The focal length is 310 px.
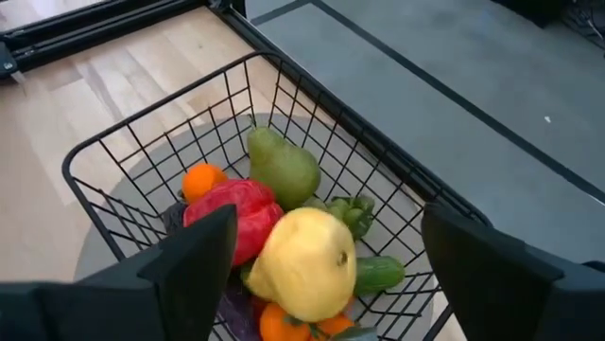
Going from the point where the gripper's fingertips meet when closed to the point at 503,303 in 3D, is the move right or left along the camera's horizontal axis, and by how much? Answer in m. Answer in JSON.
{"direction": "right", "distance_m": 0.035}

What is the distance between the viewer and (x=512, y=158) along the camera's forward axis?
4.833 ft

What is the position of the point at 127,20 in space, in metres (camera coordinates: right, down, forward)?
(-0.284, -0.245, 0.492)

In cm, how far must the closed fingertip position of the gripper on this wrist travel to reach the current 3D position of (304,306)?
13.0

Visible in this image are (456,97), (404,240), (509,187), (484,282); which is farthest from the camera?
(456,97)

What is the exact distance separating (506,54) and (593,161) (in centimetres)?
82.6

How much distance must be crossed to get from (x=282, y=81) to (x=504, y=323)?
18.01 inches

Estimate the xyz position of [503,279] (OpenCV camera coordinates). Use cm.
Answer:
(4.5, 2.4, 6.8)

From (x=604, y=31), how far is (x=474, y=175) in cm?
163.8

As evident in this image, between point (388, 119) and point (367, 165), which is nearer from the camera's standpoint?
point (367, 165)

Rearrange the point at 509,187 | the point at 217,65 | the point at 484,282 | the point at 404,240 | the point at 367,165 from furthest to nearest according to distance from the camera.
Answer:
1. the point at 509,187
2. the point at 217,65
3. the point at 367,165
4. the point at 404,240
5. the point at 484,282

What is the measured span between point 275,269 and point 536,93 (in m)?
2.08

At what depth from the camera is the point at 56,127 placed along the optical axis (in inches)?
15.63

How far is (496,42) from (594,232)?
1.30 metres

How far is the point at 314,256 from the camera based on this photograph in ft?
0.71

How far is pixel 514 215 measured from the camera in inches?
51.56

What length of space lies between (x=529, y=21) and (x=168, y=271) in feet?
9.40

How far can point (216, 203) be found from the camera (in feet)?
0.81

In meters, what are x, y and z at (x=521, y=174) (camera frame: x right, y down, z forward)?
(1.033, 0.016, 1.423)

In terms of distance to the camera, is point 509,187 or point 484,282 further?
point 509,187

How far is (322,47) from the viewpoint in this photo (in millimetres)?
1843

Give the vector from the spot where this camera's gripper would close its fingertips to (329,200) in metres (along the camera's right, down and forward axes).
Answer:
(0.023, 0.017, 0.266)

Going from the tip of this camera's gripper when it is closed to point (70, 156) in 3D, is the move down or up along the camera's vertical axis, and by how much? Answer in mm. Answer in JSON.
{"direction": "up", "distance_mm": 30}

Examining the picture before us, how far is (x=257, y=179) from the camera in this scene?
309 millimetres

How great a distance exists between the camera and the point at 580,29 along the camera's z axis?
203.6cm

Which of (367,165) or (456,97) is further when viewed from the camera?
(456,97)

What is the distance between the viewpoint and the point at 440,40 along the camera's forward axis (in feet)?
6.43
